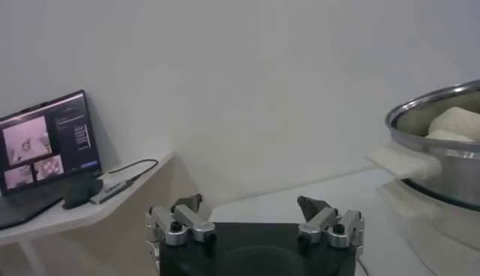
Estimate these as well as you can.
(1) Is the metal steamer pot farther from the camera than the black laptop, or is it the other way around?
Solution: black laptop
